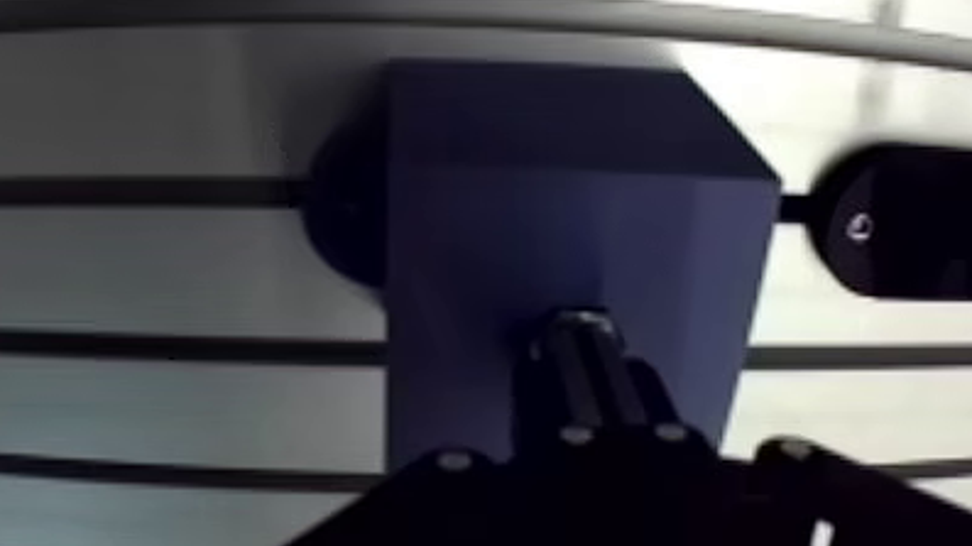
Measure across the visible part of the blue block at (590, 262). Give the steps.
Actual size ≈ 7.3 cm
Endpoints: (387, 265), (762, 261)
Size in the image = √((762 − 387)² + (265 − 261)²) = 375 px
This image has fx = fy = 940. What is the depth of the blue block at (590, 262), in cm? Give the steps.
Depth = focal length × actual size / size in the image = 940 × 7.3 / 375 = 18.3 cm
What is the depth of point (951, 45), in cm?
22.6
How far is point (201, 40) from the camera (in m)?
0.223
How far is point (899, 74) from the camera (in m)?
0.226
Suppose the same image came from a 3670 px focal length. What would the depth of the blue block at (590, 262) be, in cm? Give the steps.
Depth = focal length × actual size / size in the image = 3670 × 7.3 / 375 = 71.4 cm
